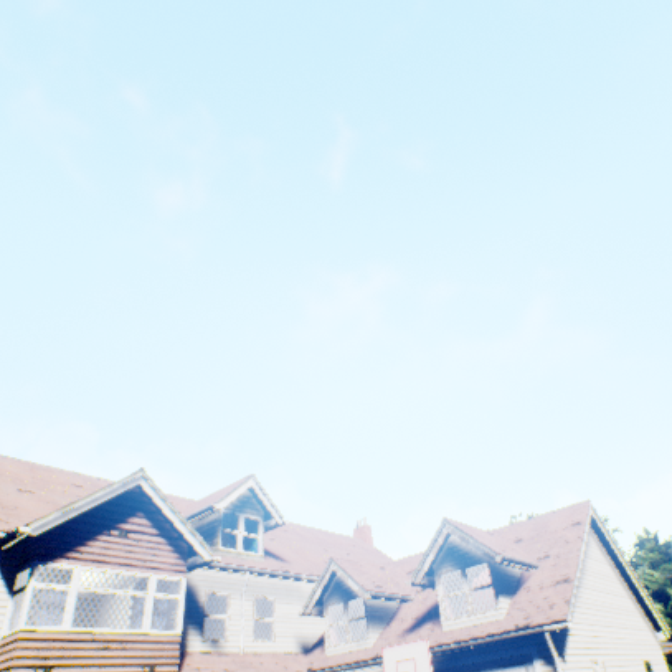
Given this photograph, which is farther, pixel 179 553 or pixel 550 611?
pixel 179 553

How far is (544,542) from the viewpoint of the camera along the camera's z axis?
16795mm

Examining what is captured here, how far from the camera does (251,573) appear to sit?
18.6 meters

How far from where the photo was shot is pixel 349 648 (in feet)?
55.5

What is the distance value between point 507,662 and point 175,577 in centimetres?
988

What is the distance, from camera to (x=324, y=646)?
1828 centimetres

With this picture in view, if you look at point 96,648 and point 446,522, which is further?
point 446,522

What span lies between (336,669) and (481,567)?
597 centimetres

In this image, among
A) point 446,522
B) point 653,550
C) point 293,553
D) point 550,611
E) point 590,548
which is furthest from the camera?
point 653,550

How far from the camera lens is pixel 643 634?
17390mm

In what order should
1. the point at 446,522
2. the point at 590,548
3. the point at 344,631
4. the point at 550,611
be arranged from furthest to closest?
the point at 344,631 → the point at 590,548 → the point at 446,522 → the point at 550,611

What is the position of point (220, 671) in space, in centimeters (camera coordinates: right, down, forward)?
(-347, 1019, 1526)

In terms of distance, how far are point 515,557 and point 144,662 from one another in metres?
10.8

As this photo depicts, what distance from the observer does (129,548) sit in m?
15.0

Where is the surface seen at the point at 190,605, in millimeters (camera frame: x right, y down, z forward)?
(-4610, 8707, 16570)

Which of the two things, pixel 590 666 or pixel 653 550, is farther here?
pixel 653 550

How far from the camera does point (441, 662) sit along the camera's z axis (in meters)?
14.2

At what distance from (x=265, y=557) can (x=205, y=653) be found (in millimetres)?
4632

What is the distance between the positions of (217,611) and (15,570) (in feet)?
27.0

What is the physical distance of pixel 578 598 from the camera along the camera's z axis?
47.8 ft

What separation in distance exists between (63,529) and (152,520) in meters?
2.49

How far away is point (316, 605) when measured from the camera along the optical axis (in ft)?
60.9

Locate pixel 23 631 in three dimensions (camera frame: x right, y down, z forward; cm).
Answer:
(-721, 695, 1235)
